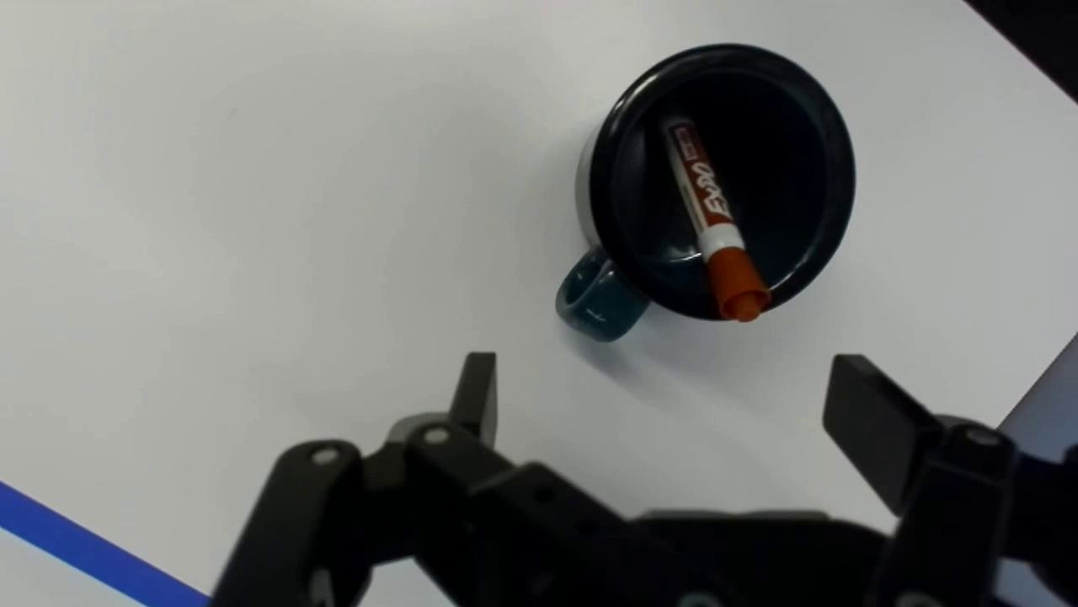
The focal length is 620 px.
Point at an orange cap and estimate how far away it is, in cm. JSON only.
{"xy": [743, 296], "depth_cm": 23.2}
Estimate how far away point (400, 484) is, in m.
0.111
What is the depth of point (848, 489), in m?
0.361
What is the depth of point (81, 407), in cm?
32.7
